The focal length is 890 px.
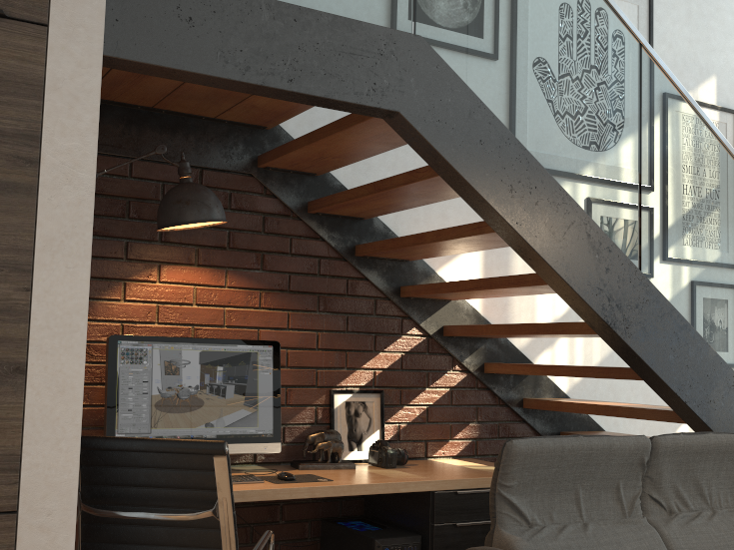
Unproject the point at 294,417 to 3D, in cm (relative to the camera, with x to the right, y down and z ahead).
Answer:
(-32, 63, 388)

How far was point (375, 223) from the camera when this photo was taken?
4145 millimetres

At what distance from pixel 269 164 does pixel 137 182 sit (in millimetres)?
559

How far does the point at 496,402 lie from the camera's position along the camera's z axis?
4.45 metres

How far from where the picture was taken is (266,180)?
3.87 meters

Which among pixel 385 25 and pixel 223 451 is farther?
pixel 385 25

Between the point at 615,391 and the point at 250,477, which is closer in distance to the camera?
the point at 250,477

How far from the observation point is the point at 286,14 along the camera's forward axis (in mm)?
2634

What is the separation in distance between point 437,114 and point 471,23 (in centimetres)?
39

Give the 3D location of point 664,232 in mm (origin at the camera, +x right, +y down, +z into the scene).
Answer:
(1159, -167, 3459)

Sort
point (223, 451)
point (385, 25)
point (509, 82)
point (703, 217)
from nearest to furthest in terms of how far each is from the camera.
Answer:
point (223, 451)
point (385, 25)
point (509, 82)
point (703, 217)

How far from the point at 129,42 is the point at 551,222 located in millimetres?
1542

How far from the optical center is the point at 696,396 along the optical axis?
135 inches

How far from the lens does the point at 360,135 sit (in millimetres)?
3253

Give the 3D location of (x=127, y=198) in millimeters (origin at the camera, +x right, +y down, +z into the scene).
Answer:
(-972, -312, 3584)

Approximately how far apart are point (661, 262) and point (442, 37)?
4.10 feet

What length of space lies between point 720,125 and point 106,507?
14.5ft

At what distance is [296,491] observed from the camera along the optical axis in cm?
321

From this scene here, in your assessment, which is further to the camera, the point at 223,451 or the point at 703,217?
the point at 703,217

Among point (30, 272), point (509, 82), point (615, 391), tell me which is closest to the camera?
point (30, 272)

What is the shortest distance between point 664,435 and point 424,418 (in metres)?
1.35

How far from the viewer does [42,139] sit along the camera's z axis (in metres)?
2.11

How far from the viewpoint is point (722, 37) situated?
552 cm
